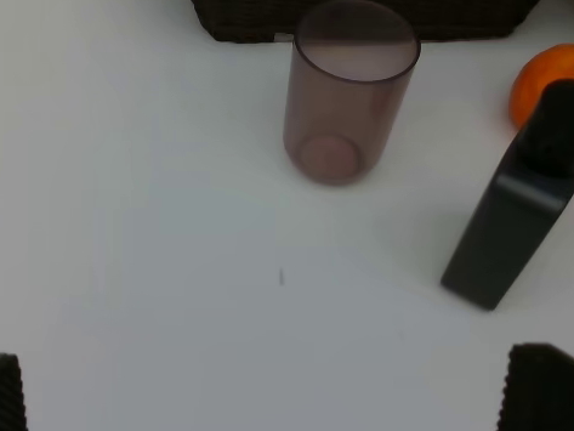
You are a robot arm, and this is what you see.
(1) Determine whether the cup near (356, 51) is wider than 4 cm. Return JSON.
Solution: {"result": true}
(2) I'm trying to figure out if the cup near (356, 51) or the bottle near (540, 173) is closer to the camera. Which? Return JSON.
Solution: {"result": "bottle"}
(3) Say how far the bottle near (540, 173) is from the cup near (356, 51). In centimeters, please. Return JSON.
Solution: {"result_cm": 12.3}
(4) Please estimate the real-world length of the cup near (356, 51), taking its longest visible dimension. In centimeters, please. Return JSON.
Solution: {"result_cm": 11.0}
